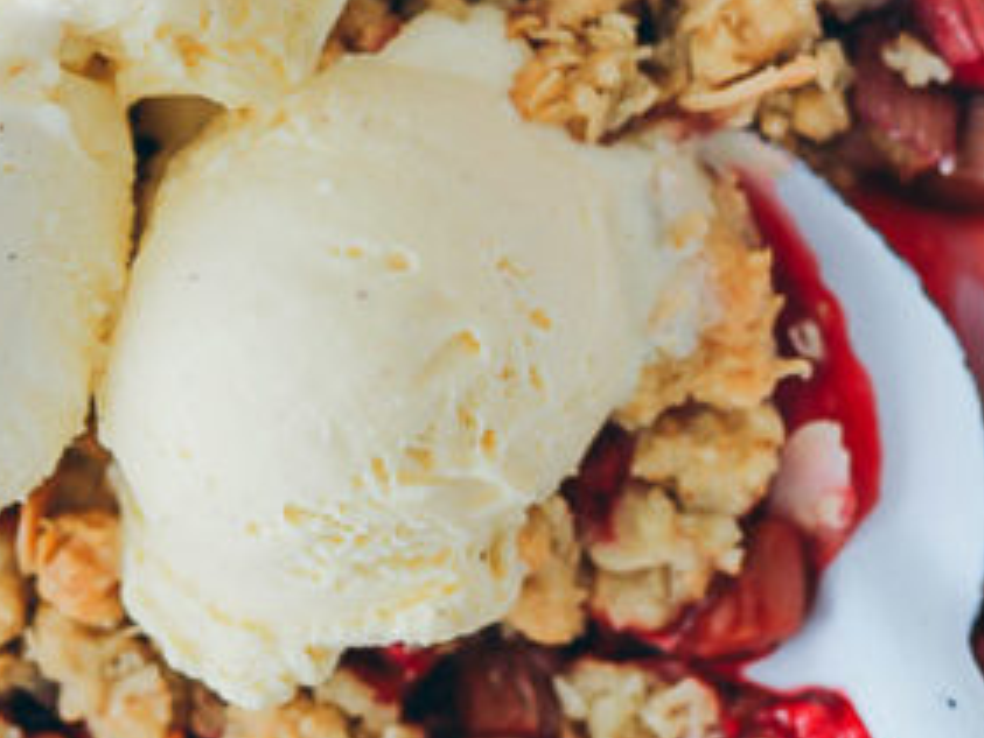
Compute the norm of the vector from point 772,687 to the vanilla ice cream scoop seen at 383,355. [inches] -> Looks like 2.6 inches.
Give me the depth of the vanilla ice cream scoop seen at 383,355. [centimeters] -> Estimated at 33.3 centimeters.
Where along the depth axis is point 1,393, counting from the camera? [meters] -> Depth: 0.338 meters.
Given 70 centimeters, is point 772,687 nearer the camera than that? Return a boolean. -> true
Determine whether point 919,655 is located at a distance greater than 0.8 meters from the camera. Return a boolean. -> false
